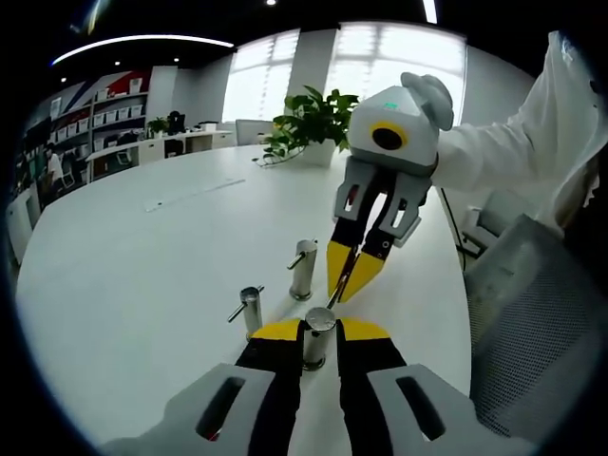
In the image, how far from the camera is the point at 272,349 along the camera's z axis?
7.6 centimetres

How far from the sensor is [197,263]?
0.22 metres

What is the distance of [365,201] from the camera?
0.576 ft

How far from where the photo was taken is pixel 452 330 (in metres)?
0.18

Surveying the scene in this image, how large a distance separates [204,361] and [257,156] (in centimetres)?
92.1

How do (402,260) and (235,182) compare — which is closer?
(402,260)

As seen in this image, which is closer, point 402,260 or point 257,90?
point 402,260

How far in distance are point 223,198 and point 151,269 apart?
0.25m

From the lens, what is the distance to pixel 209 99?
3.42 metres

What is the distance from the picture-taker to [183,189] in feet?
1.39

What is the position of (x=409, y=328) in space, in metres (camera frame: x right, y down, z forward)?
(0.104, 0.108, 0.189)

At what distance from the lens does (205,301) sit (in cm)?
17.9

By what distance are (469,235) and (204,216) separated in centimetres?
176.9

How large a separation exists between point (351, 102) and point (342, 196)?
2.442ft

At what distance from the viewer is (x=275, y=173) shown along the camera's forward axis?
646mm

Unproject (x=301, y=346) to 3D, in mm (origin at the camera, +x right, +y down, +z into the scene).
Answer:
(-7, 56, 87)

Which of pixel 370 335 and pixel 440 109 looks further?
pixel 440 109
